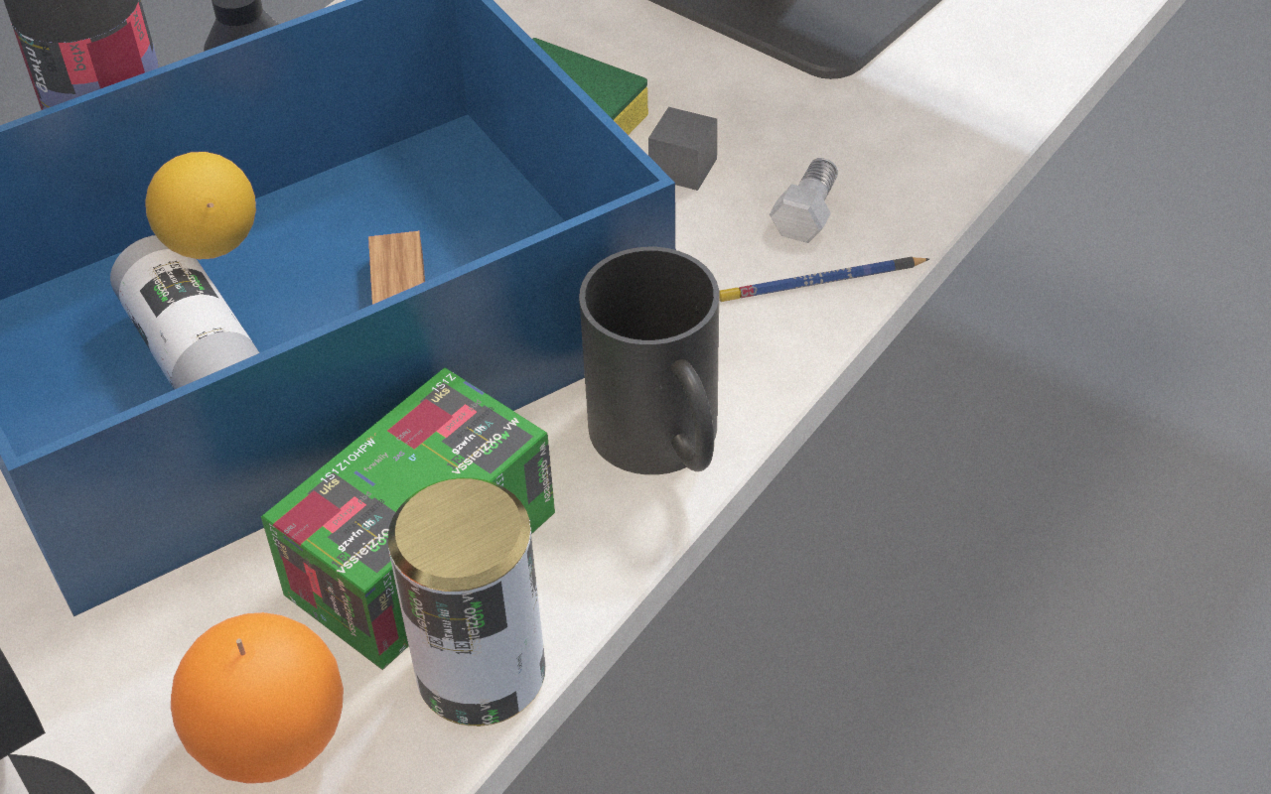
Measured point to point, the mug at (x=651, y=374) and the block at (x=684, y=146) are 25.1cm apart.
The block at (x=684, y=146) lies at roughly 112.5cm from the camera.
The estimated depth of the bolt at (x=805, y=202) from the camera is 109.0cm.
